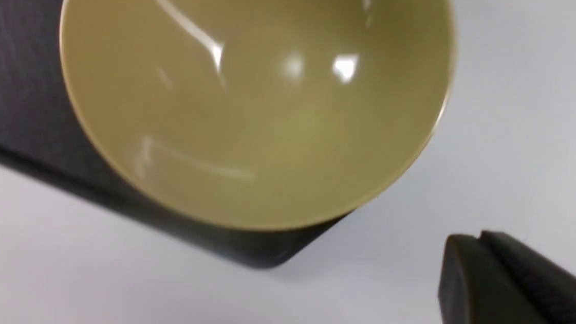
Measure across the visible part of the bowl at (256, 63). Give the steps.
True size ≈ 21.5 cm
Edge pixels: (68, 92), (447, 92)
Size in pixels = 447 - 68 = 379 px
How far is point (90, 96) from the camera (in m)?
0.27
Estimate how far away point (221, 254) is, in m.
0.33
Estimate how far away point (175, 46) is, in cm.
31.9
